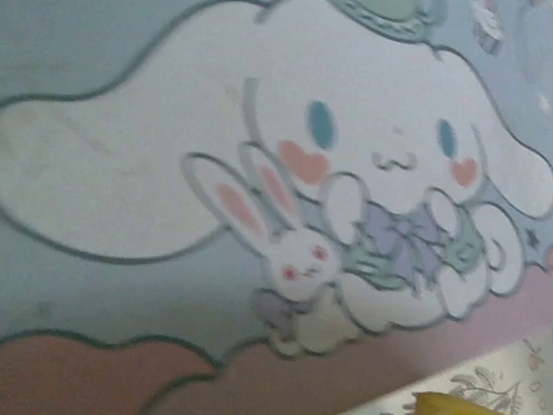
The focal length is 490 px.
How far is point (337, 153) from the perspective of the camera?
0.266 ft

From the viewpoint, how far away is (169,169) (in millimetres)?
65

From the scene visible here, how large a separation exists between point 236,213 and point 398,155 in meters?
0.036

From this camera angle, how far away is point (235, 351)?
0.066 metres

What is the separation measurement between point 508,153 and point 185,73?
0.080m

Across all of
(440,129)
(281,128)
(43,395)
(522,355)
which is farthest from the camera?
(522,355)

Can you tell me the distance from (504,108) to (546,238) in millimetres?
34

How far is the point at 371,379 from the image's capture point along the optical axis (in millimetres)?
77

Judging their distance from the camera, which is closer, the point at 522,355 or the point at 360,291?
the point at 360,291

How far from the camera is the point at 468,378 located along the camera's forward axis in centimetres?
20.4

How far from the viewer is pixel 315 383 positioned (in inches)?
2.81

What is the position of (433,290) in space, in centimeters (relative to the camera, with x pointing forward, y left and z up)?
(8.9, -3.0, -1.6)

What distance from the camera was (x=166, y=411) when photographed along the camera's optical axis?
6.0cm

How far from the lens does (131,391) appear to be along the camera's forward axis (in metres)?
0.058

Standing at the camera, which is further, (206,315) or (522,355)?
(522,355)

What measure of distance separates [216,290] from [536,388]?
0.770 feet

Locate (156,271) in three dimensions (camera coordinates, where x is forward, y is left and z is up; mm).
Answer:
(62, 15, -8)

